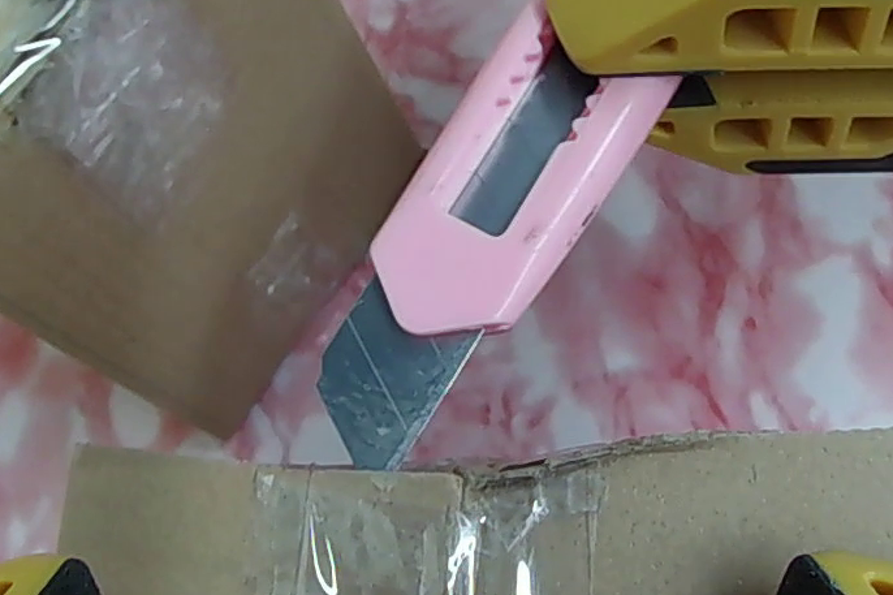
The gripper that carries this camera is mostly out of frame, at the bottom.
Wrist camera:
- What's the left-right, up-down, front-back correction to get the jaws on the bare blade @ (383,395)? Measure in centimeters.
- You'd move 0.0 cm to the left, 0.2 cm up and 3.2 cm forward.
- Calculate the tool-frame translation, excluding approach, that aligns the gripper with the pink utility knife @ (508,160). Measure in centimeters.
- To line the gripper up with the pink utility knife @ (508,160) in its own frame, it should move 1.8 cm to the right and 2.7 cm up.
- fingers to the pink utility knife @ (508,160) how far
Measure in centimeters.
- Looks like 6.2 cm.
